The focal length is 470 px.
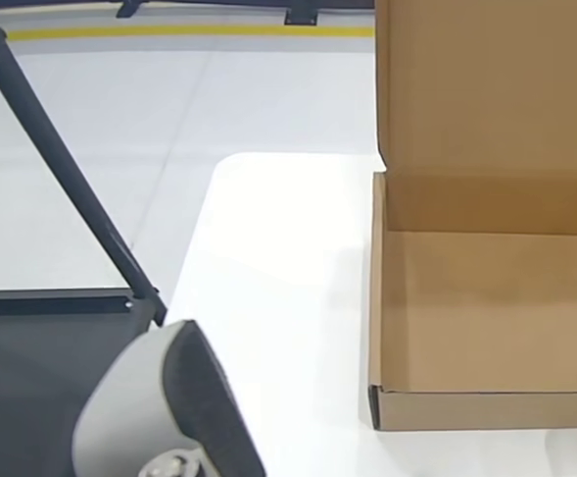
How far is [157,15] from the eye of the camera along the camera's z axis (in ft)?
8.494

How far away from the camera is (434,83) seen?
374 mm

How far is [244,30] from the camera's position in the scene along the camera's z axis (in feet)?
7.839

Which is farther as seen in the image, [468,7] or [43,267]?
[43,267]

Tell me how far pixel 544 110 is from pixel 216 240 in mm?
310

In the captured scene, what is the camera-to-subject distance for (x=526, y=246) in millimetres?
418

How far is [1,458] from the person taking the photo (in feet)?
1.878

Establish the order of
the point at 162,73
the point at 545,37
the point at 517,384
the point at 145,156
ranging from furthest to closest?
the point at 162,73 → the point at 145,156 → the point at 545,37 → the point at 517,384

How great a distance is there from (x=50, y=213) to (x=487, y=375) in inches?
60.53

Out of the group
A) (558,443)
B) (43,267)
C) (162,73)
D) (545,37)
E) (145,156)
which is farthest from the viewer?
(162,73)

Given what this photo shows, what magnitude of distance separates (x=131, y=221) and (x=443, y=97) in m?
1.296

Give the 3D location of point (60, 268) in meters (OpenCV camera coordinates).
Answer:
(-0.604, 0.089, 1.439)

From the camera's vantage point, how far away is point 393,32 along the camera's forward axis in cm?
36.9

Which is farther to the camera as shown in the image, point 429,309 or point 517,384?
point 429,309

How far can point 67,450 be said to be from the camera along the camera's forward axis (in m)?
0.569

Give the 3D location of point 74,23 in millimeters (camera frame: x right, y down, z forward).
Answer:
(-946, -956, 2598)

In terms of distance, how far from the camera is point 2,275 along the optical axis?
4.744 ft

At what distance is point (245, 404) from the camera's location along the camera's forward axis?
1.144ft

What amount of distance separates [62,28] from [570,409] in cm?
277.2

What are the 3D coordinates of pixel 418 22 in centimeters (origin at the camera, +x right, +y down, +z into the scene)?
(9.5, -15.8, 36.4)

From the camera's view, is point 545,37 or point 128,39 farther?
point 128,39

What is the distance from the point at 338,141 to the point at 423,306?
139.1 centimetres

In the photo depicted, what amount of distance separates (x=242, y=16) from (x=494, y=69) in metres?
2.340
